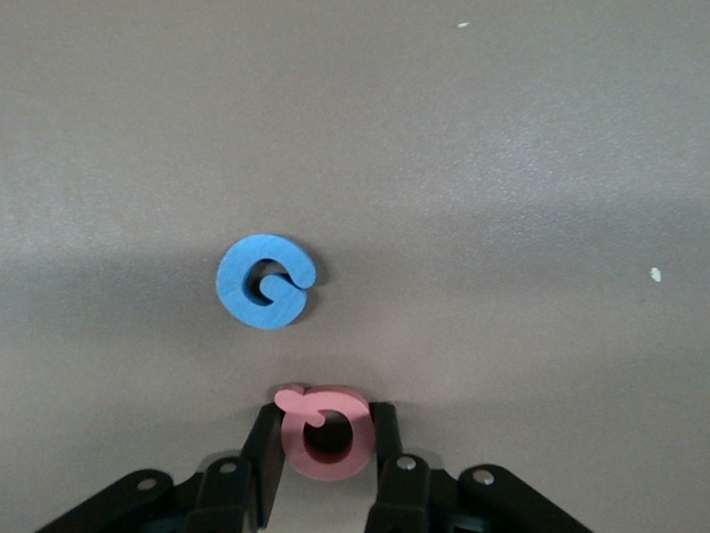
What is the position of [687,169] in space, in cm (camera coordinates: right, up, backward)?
(11.5, 3.3, -15.0)

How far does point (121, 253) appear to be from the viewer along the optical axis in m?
0.152

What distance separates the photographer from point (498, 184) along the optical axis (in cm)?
15.1

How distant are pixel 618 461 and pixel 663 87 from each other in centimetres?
13.2

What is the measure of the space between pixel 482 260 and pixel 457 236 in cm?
1.2

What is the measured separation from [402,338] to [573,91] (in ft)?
0.336

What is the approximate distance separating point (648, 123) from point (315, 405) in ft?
0.489

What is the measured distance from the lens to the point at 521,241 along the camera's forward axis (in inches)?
5.99

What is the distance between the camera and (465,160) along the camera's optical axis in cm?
15.0

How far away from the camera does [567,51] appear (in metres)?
0.148

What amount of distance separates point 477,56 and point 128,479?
16.2cm

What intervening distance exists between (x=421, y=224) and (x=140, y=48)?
112 millimetres

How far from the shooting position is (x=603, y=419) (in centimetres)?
15.7

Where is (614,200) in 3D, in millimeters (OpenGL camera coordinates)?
(90, 23, -151)

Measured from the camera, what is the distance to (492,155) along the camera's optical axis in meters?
0.150

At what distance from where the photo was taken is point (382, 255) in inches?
6.00

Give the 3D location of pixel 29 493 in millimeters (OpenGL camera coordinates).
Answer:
(-117, -82, -158)

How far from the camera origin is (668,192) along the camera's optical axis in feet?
0.495
